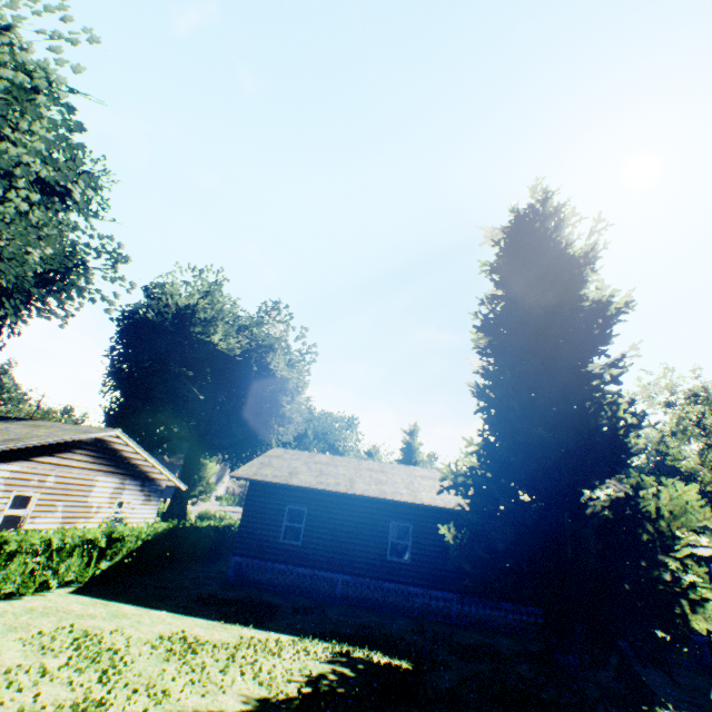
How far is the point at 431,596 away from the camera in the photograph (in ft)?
50.9

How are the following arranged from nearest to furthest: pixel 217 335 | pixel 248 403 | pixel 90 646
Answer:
1. pixel 90 646
2. pixel 217 335
3. pixel 248 403

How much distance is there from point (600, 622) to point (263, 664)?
30.6ft

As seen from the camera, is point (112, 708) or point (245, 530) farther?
point (245, 530)

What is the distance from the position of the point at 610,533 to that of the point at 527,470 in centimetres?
329

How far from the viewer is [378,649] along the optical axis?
433 inches

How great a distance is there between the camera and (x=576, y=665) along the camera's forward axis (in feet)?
37.4

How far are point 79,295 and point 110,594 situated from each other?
1543cm

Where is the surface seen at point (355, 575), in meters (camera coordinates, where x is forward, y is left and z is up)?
(15.89, 0.02, -9.81)

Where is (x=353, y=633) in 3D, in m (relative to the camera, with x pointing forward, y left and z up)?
(12.16, 0.09, -9.48)

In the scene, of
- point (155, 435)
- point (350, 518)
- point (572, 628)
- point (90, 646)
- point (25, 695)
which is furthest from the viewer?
point (155, 435)

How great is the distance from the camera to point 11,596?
1089 centimetres

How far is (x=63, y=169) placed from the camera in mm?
13664

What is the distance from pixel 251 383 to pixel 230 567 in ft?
64.6

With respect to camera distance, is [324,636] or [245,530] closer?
[324,636]

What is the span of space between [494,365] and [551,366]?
2791 millimetres

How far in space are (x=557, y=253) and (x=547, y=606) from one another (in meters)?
13.2

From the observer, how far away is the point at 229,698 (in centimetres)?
737

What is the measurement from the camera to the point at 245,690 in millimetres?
7746

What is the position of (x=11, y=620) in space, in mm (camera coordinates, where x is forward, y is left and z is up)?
(9367, 9060, -6952)

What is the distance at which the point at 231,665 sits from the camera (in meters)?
8.72

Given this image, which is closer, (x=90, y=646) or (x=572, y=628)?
(x=90, y=646)

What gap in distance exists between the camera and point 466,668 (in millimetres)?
10711
